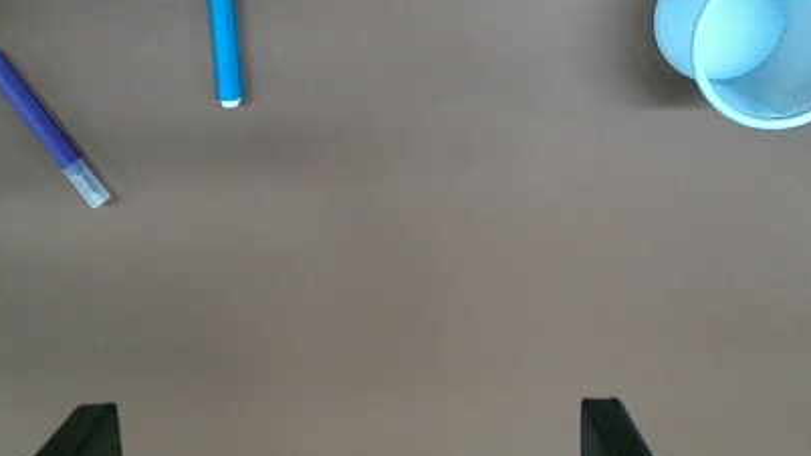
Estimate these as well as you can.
How far off is the blue cup located at <765, 39> from the hand's fingertips?
[a] 59.5 cm
[b] 41.4 cm
b
